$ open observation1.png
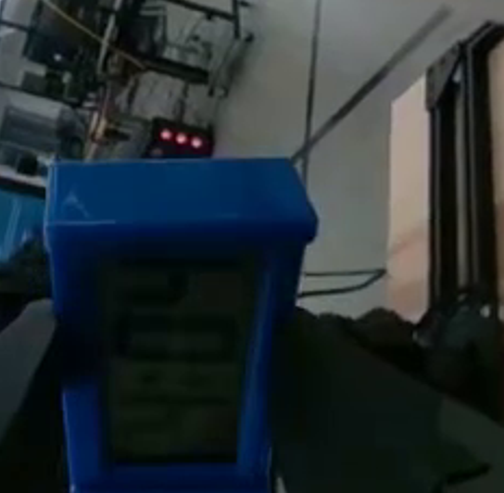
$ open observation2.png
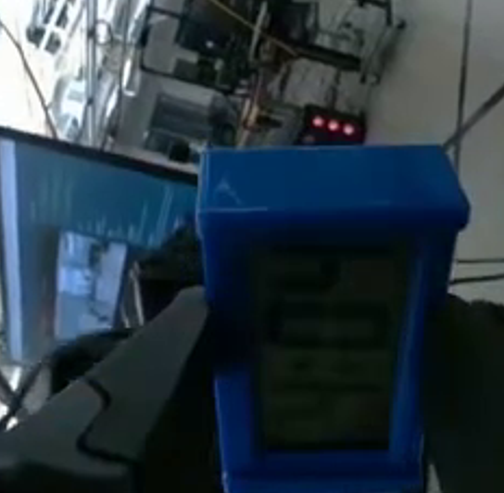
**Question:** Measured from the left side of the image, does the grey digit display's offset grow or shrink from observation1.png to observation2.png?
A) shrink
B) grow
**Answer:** B

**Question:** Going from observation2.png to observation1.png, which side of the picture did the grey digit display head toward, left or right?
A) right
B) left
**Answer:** B

